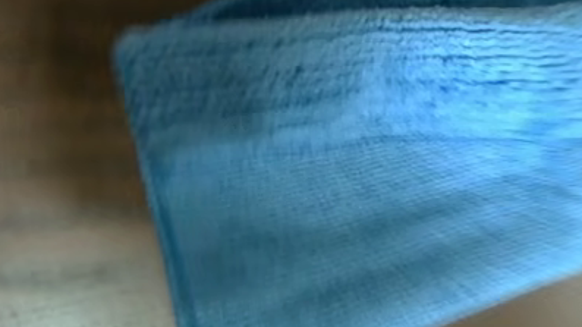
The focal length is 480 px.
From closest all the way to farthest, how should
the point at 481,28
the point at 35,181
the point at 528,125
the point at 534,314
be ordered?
the point at 35,181 < the point at 481,28 < the point at 528,125 < the point at 534,314

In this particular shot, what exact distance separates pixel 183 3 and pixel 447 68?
0.091 meters

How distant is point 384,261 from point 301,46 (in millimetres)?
81

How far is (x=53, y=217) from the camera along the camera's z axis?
5.71 inches

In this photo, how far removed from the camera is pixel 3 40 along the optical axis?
0.447ft

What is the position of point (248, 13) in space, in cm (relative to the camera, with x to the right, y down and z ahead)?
(-1.3, -4.6, 15.1)

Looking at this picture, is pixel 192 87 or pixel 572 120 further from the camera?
pixel 572 120

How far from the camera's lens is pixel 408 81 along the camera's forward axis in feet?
0.543

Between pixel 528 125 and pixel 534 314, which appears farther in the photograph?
pixel 534 314

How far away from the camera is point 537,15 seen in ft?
0.580

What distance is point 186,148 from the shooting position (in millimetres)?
151

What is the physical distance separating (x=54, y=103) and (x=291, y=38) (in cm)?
7.2

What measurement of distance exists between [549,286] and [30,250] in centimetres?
21.5

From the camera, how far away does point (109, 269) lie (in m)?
0.152

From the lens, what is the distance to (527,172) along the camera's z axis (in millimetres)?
193

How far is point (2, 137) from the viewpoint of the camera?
0.138 m

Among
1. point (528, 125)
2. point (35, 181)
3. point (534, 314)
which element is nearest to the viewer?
point (35, 181)

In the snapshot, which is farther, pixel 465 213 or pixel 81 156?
pixel 465 213

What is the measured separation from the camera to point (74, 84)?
0.143 m

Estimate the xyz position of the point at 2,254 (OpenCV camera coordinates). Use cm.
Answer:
(-8.4, 2.7, 14.2)

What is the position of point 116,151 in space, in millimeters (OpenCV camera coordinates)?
(-53, -3, 149)

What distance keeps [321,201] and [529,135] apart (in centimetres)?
9.4

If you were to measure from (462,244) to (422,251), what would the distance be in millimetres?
17
